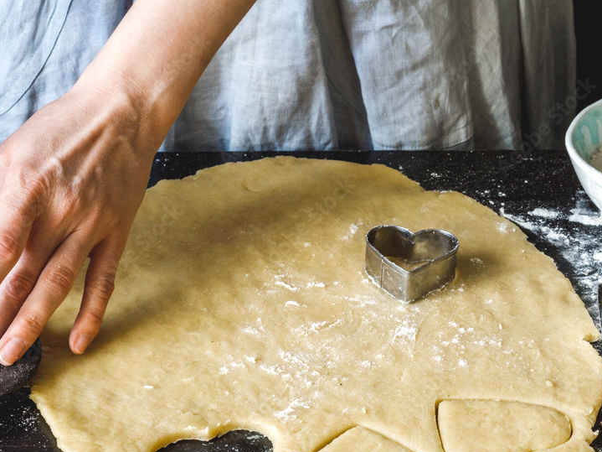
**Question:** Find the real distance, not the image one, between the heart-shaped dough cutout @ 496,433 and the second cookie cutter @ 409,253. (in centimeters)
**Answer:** Around 15.5 cm

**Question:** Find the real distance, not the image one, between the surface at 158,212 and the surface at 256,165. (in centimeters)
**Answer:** Around 8.8 cm

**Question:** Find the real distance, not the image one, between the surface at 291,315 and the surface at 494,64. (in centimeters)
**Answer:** Around 27.5 cm

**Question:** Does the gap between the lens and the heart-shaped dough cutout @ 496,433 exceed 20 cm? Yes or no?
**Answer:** Yes

